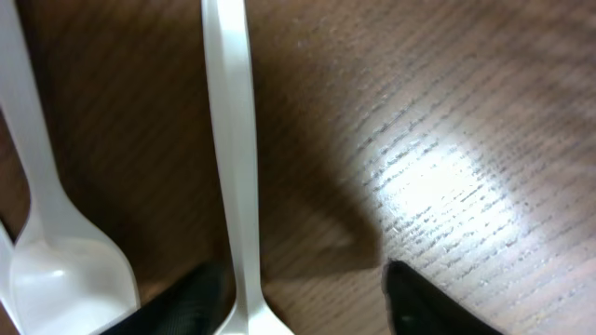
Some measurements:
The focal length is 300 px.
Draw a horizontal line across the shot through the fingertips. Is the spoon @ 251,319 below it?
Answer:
Yes.
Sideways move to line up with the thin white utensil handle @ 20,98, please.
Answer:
2.9 inches left, more or less.
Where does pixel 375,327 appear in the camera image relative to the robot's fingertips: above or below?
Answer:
Pixel 375,327 appears below the robot's fingertips in the camera image.
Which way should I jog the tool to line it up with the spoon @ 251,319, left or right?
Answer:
Left!
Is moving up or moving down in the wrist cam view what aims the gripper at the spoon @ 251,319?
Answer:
Direction: down.
